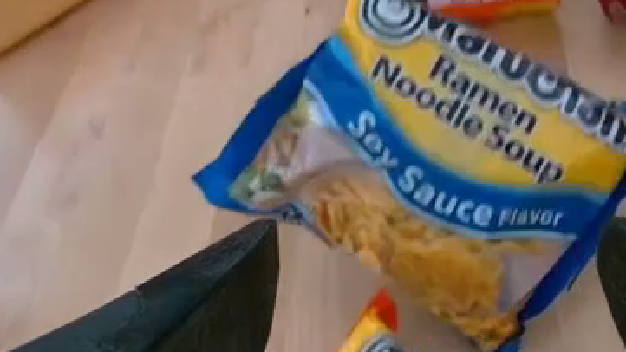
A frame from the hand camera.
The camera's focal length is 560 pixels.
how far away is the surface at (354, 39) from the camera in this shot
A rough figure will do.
That's 17cm.
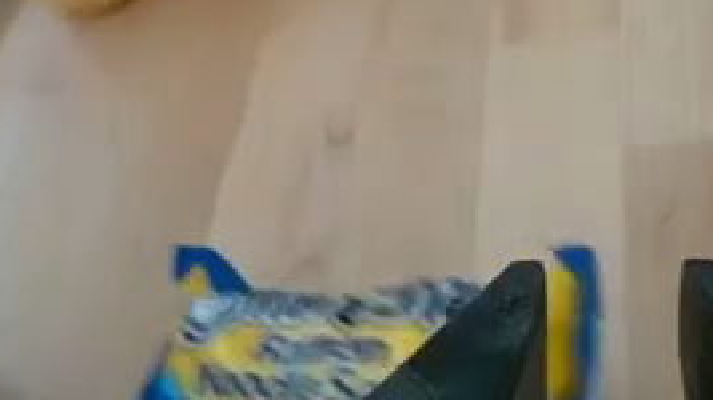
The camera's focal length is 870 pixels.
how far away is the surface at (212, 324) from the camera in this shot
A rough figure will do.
That's 22cm.
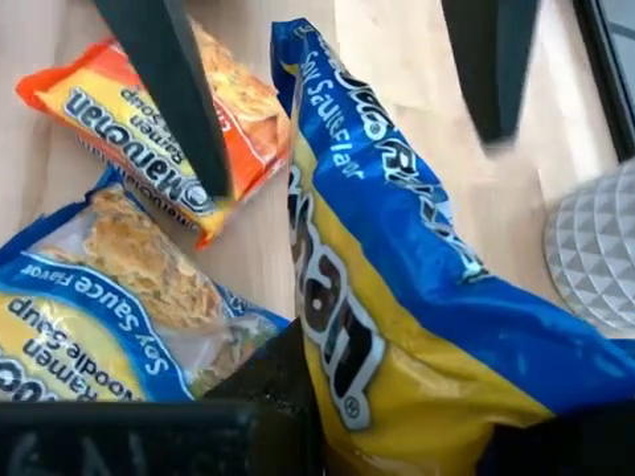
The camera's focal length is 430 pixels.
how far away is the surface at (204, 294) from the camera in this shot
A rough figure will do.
That's 22cm.
